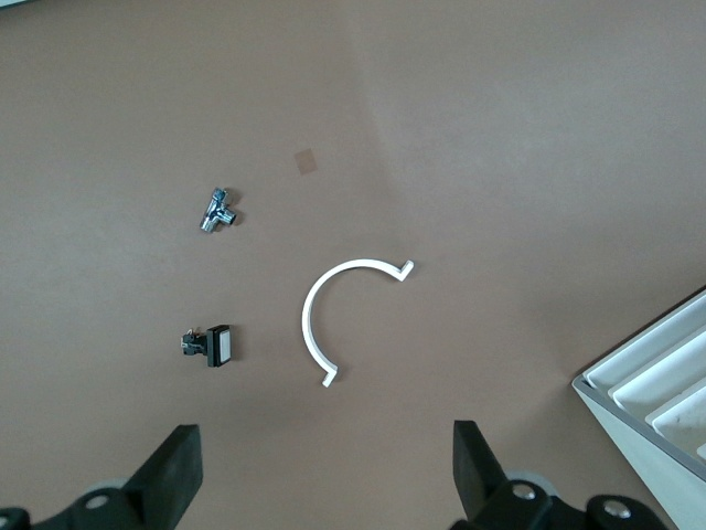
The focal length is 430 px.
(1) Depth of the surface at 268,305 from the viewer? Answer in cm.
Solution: About 57.9 cm.
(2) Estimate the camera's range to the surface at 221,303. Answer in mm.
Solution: About 581 mm.
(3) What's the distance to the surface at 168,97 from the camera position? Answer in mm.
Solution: About 562 mm.
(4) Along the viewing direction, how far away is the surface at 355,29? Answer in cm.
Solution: About 54.9 cm.
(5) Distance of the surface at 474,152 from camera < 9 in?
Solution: No.
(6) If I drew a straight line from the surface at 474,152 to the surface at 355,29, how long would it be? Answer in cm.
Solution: About 22.2 cm.
